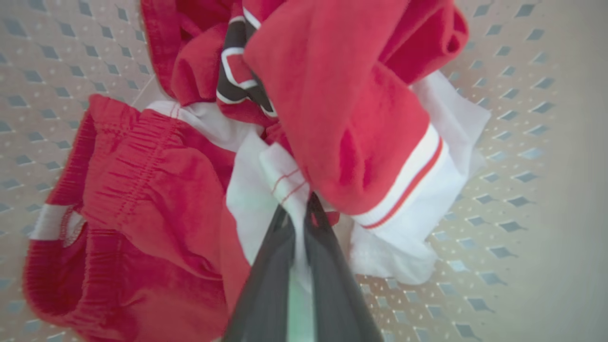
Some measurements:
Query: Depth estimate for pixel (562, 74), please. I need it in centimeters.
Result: 9.3 centimetres or so.
